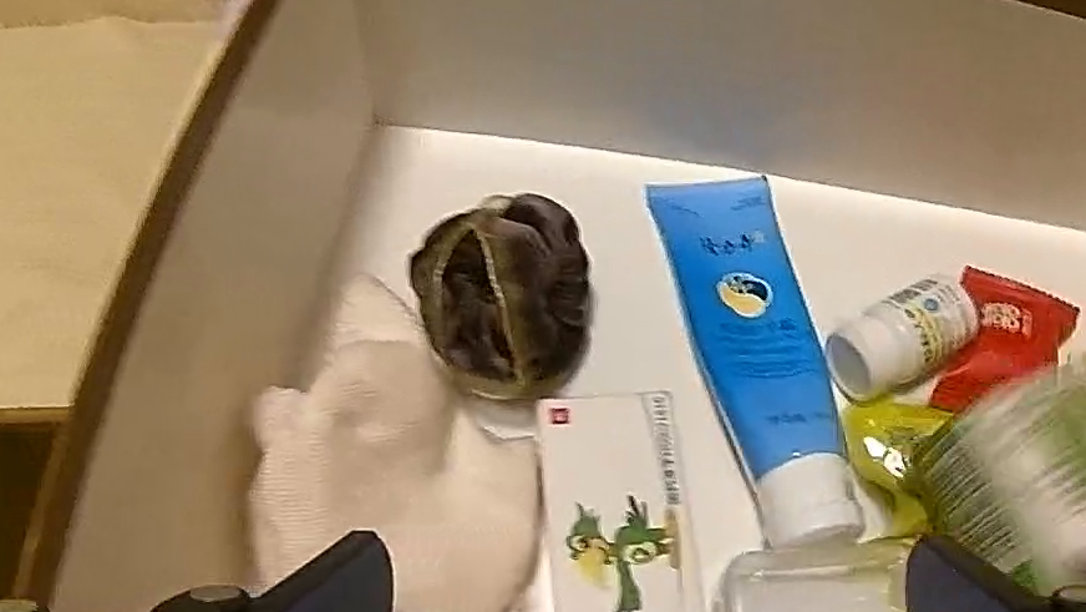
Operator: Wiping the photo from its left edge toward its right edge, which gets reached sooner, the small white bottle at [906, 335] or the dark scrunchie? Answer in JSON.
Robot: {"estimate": "the dark scrunchie"}
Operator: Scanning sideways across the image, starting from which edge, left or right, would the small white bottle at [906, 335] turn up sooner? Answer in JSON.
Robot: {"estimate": "right"}
